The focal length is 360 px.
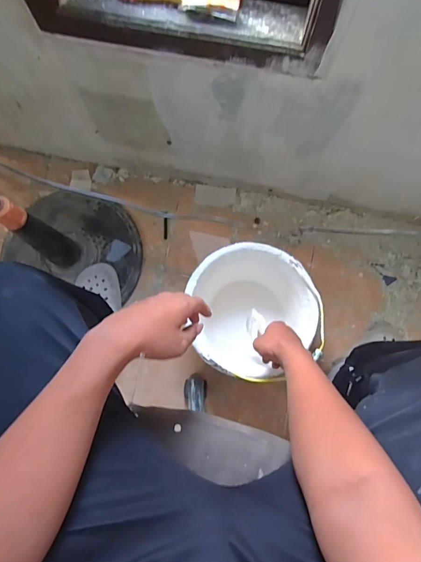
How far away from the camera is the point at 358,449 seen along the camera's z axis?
36.1cm

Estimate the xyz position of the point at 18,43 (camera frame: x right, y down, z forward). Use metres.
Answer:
(-0.341, -0.421, 0.642)

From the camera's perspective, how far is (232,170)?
940 mm

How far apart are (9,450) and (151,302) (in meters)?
0.194

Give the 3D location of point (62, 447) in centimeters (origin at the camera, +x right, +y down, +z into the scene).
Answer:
(-13.5, 15.2, 33.2)

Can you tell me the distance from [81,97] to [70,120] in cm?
11.9

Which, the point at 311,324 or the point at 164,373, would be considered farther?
the point at 164,373

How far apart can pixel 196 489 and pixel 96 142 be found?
84.2 centimetres

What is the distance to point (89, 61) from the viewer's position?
662 mm

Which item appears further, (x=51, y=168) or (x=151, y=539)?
(x=51, y=168)

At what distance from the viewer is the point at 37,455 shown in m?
0.320

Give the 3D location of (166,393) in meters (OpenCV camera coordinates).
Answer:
(-0.116, 0.294, 0.953)

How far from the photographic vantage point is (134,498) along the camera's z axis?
0.372 metres

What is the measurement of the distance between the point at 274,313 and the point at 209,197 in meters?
0.378

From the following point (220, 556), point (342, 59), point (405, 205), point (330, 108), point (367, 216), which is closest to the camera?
point (220, 556)

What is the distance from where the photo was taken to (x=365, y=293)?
986 millimetres

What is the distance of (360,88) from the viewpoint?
584 millimetres

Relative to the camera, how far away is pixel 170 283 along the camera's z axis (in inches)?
39.93

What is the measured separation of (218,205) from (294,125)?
372mm

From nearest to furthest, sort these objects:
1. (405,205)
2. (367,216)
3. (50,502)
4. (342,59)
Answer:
(50,502) → (342,59) → (405,205) → (367,216)

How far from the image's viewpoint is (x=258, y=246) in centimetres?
80.7

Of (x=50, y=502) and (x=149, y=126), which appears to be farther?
(x=149, y=126)

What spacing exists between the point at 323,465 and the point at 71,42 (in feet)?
2.437
